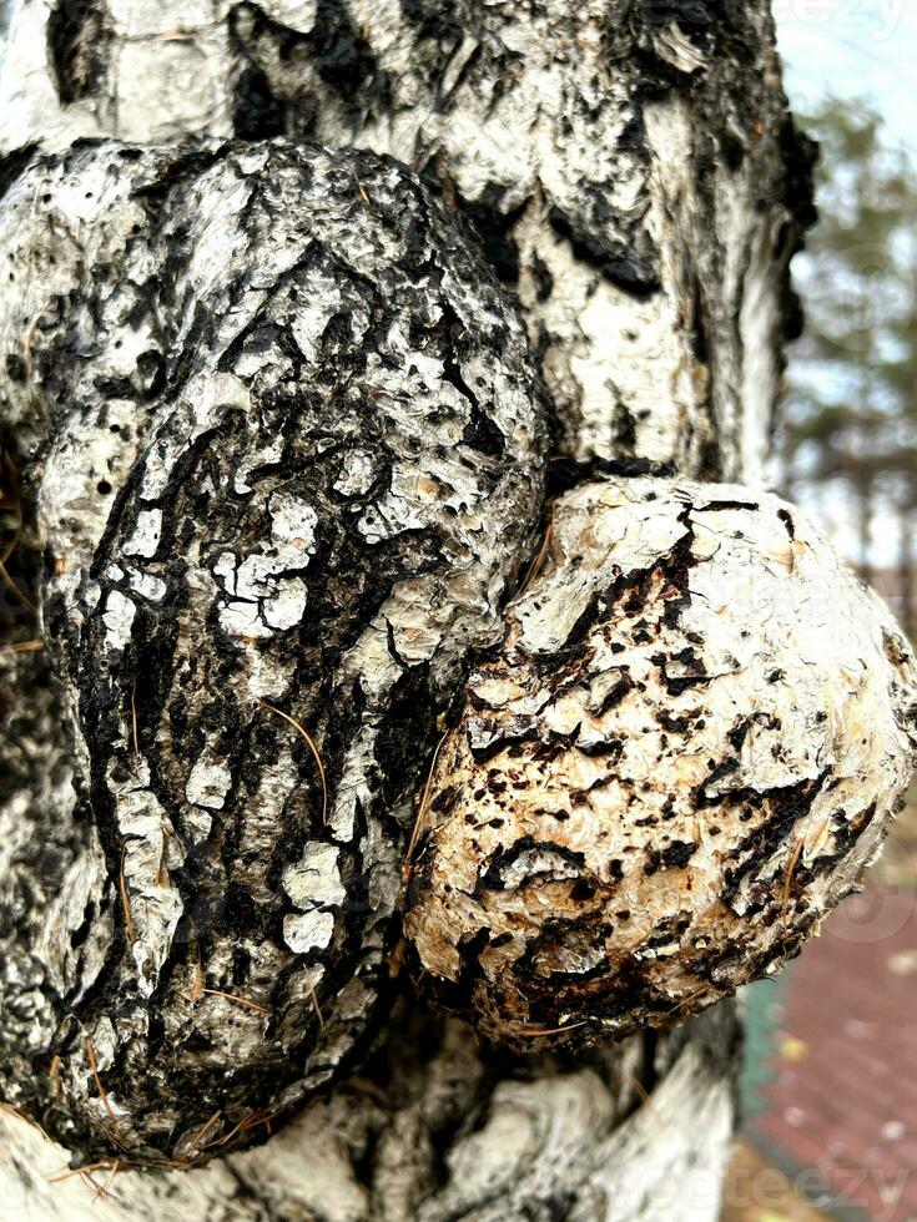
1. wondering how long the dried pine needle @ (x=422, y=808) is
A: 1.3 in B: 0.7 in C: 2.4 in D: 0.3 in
A
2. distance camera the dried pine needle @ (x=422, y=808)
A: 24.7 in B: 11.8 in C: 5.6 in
B
